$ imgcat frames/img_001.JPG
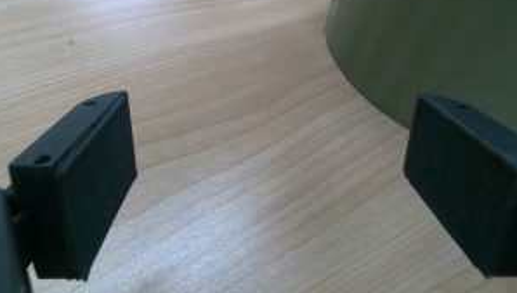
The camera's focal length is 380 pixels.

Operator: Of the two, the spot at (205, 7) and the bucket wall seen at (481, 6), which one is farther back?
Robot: the spot at (205, 7)
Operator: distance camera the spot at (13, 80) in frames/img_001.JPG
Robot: 181 mm
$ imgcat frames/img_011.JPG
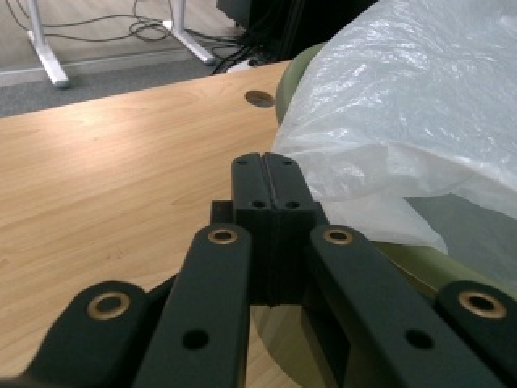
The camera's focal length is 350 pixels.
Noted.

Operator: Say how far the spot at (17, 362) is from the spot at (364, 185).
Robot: 262 mm
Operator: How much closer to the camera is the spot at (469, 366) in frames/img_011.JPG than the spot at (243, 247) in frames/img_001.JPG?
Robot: 106 mm
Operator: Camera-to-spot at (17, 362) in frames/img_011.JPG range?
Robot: 235 mm
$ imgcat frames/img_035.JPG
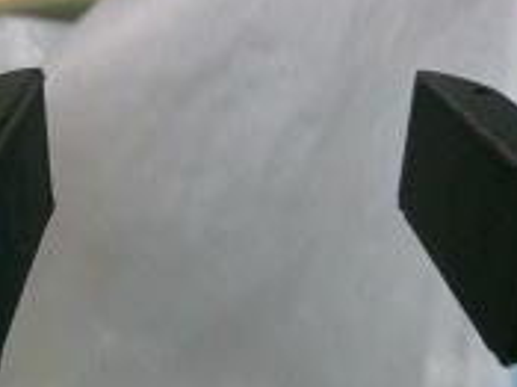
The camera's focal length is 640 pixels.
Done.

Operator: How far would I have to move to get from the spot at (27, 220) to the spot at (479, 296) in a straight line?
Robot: 66 mm
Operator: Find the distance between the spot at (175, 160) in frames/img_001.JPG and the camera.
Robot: 171 mm
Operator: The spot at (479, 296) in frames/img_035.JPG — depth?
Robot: 91 mm
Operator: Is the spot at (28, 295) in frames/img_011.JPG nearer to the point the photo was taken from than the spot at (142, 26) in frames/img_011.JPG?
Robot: yes
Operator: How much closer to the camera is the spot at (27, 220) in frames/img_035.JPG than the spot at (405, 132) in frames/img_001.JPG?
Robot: 106 mm
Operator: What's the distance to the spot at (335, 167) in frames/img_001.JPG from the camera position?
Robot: 183 mm
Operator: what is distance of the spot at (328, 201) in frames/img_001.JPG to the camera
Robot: 171 mm
